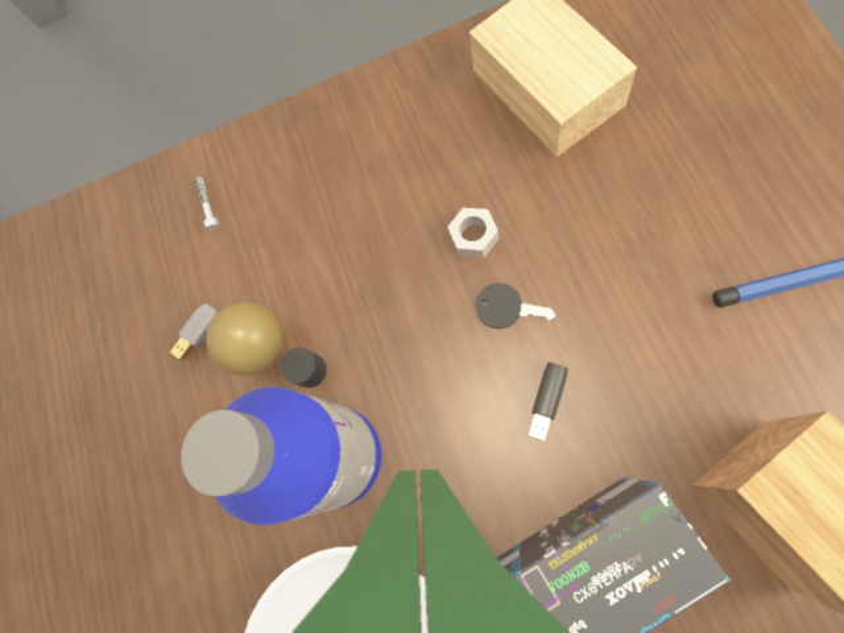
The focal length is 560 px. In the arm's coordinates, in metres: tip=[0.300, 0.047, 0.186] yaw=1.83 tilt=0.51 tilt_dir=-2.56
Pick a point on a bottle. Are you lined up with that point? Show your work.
Bottle: pixel (281, 456)
Going straight down, the gripper lands at: (477, 470)
Offset right in the picture ≈ -0.067 m
Offset up in the picture ≈ 0.009 m
Picture right, in the arm's axes = (cos(yaw), sin(yaw)) = (cos(1.83), sin(1.83)) = (-0.256, 0.967)
Picture up, in the arm's axes = (-sin(yaw), cos(yaw)) = (-0.967, -0.256)
Move = offset right · picture right + offset up · picture up = -0.067 · (-0.256, 0.967) + 0.009 · (-0.967, -0.256) = (0.008, -0.067) m
Goal = tip + move = (0.300, 0.047) + (0.008, -0.067) = (0.308, -0.020) m
Length of the move = √(0.008² + (-0.067)²) = 0.067 m
Lined up (within 0.02 m)? 0.067 ≥ 0.02, so no
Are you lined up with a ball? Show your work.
Ball: pixel (244, 338)
Going straight down, the gripper lands at: (477, 470)
Offset right in the picture ≈ -0.119 m
Offset up in the picture ≈ 0.076 m
Picture right, in the arm's axes = (cos(yaw), sin(yaw)) = (cos(1.83), sin(1.83)) = (-0.256, 0.967)
Picture up, in the arm's axes = (-sin(yaw), cos(yaw)) = (-0.967, -0.256)
Move = offset right · picture right + offset up · picture up = -0.119 · (-0.256, 0.967) + 0.076 · (-0.967, -0.256) = (-0.043, -0.135) m
Goal = tip + move = (0.300, 0.047) + (-0.043, -0.135) = (0.257, -0.088) m
Length of the move = √((-0.043)² + (-0.135)²) = 0.142 m
Lined up (within 0.02 m)? 0.142 ≥ 0.02, so no
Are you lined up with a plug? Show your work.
Plug: pixel (547, 398)
Going straight down, the gripper lands at: (477, 470)
Offset right in the picture ≈ 0.040 m
Offset up in the picture ≈ 0.035 m
Picture right, in the arm's axes = (cos(yaw), sin(yaw)) = (cos(1.83), sin(1.83)) = (-0.256, 0.967)
Picture up, in the arm's axes = (-sin(yaw), cos(yaw)) = (-0.967, -0.256)
Move = offset right · picture right + offset up · picture up = 0.040 · (-0.256, 0.967) + 0.035 · (-0.967, -0.256) = (-0.044, 0.030) m
Goal = tip + move = (0.300, 0.047) + (-0.044, 0.030) = (0.256, 0.077) m
Length of the move = √((-0.044)² + 0.030²) = 0.053 m
Lined up (within 0.02 m)? 0.053 ≥ 0.02, so no
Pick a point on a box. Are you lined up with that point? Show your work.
Box: pixel (617, 562)
Going straight down, the gripper lands at: (477, 470)
Offset right in the picture ≈ 0.056 m
Offset up in the picture ≈ -0.035 m
Picture right, in the arm's axes = (cos(yaw), sin(yaw)) = (cos(1.83), sin(1.83)) = (-0.256, 0.967)
Picture up, in the arm's axes = (-sin(yaw), cos(yaw)) = (-0.967, -0.256)
Move = offset right · picture right + offset up · picture up = 0.056 · (-0.256, 0.967) + (-0.035) · (-0.967, -0.256) = (0.020, 0.063) m
Goal = tip + move = (0.300, 0.047) + (0.020, 0.063) = (0.320, 0.110) m
Length of the move = √(0.020² + 0.063²) = 0.066 m
Lined up (within 0.02 m)? 0.066 ≥ 0.02, so no
